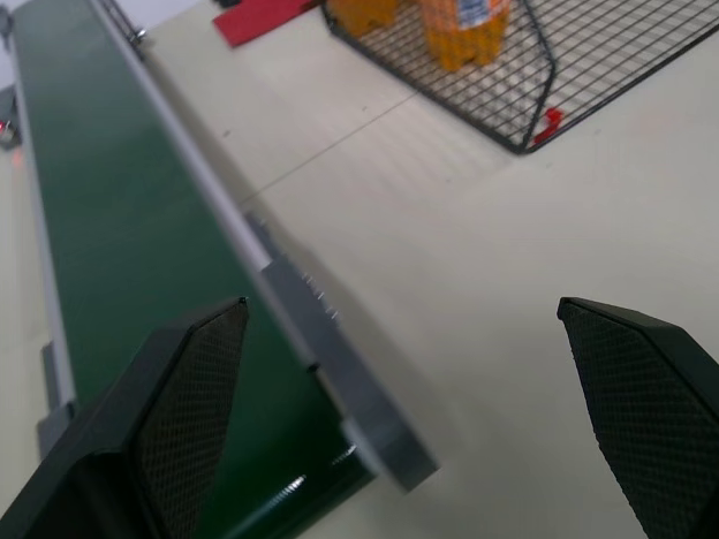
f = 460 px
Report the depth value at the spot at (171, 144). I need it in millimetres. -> I'd say 253mm.
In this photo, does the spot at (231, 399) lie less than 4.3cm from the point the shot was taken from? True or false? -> false
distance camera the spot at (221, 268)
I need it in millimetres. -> Depth: 187mm.
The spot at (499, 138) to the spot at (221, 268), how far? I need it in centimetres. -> Somewhere around 18.3cm.
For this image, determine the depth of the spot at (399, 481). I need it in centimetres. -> 12.8cm or so.
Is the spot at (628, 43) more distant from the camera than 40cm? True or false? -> false
